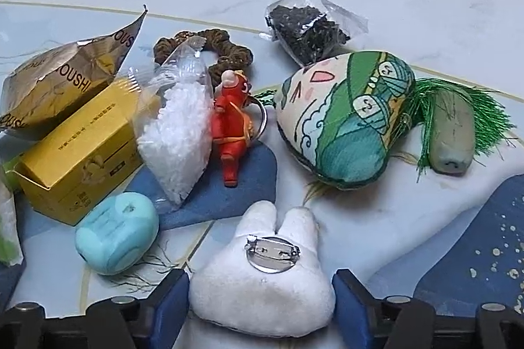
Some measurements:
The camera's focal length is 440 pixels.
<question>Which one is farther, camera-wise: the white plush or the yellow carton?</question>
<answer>The yellow carton, by depth.</answer>
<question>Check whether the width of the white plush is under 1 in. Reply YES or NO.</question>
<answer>NO</answer>
